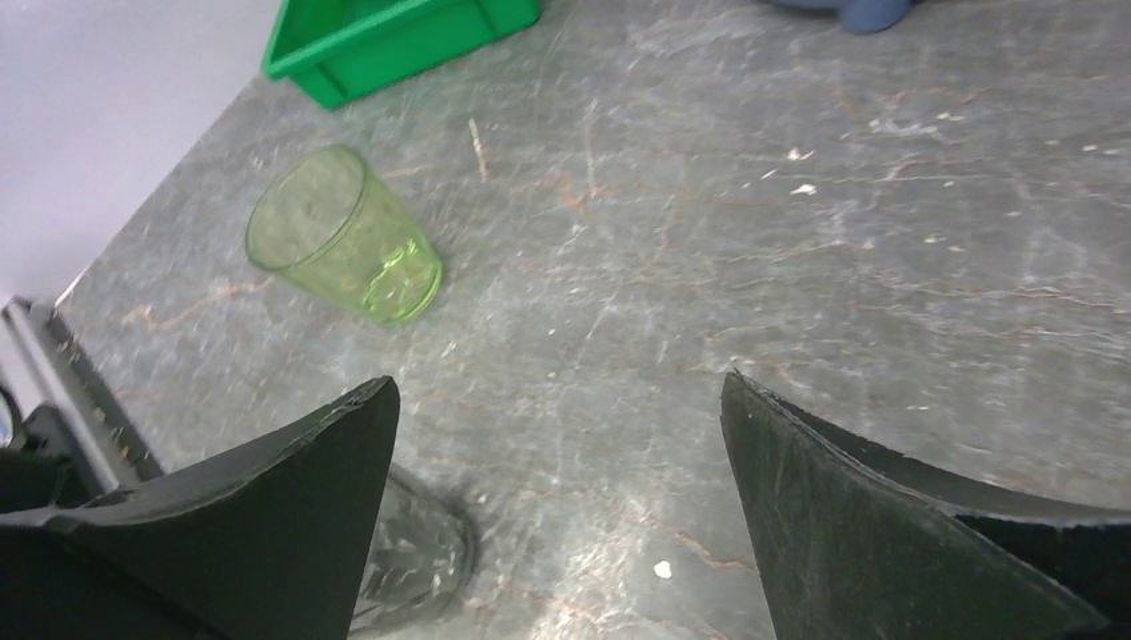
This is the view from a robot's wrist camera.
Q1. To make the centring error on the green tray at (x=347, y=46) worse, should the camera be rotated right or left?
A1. Right.

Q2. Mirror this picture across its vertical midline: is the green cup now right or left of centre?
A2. Right.

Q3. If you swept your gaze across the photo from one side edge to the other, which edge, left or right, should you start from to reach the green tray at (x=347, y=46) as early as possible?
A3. Left.

